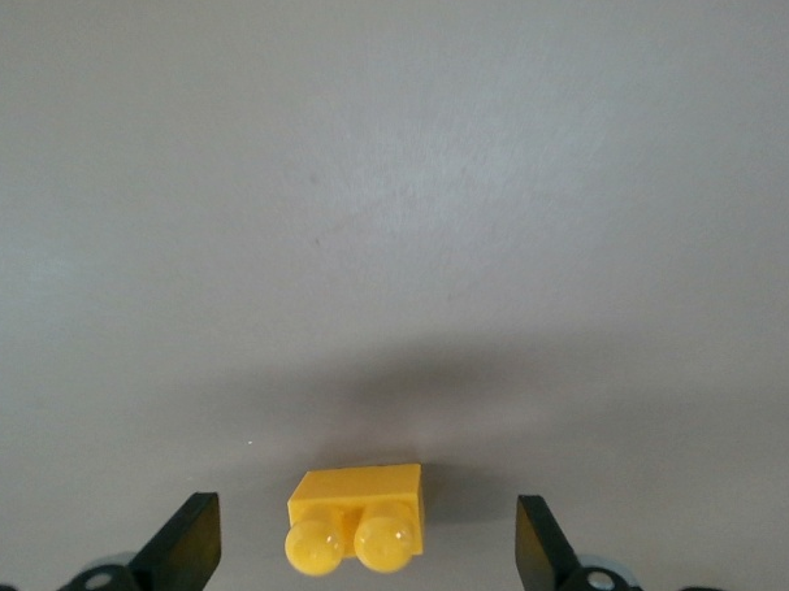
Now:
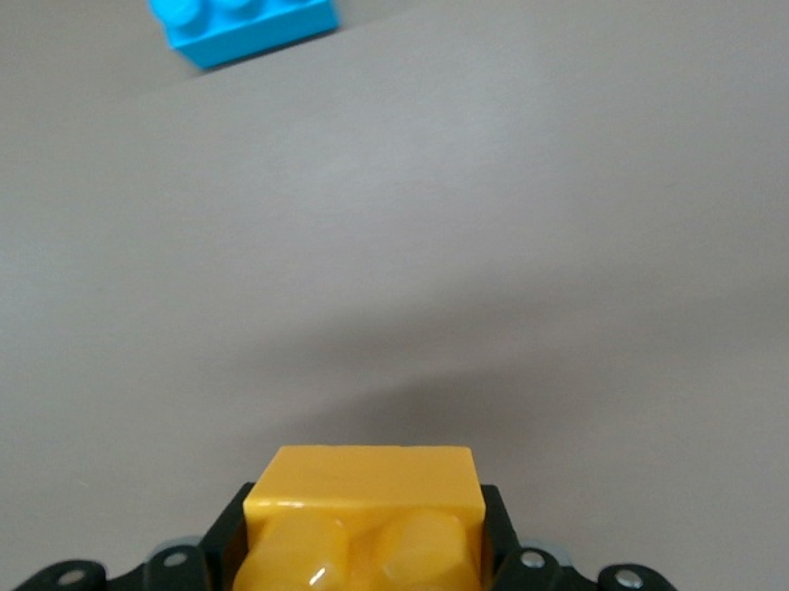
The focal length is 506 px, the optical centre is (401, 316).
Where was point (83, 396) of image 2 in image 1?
[273, 326]
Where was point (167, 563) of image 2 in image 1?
on the gripper
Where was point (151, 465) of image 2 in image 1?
[347, 428]
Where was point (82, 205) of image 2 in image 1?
[312, 72]
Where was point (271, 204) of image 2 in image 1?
[562, 87]
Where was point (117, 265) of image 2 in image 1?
[346, 153]
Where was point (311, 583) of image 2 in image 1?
moved
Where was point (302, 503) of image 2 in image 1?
moved
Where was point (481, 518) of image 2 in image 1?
on the gripper
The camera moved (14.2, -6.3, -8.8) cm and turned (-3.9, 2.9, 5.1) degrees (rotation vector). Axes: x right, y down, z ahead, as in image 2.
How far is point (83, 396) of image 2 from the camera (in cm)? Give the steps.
In image 1: (273, 326)
Lens distortion: small
Corrected for the turn = (273, 326) rotated by (3.9, -2.9, -5.1) degrees = (245, 304)
Disparity in x = 245 - 83 = 162 px
Pixels from centre = 245 - 401 = -156 px
Depth = (focal length · move right - pixels from centre · move ahead) / disparity = (506 · 14.2 - (-156) · (-8.8)) / 162 = (7185.2 - 1372.8) / 162 = 5812.4 / 162 = 35.9 cm
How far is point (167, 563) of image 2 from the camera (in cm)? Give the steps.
In image 1: it moves with the camera, so can't triangulate
Depth by eye ≈ 10.9 cm
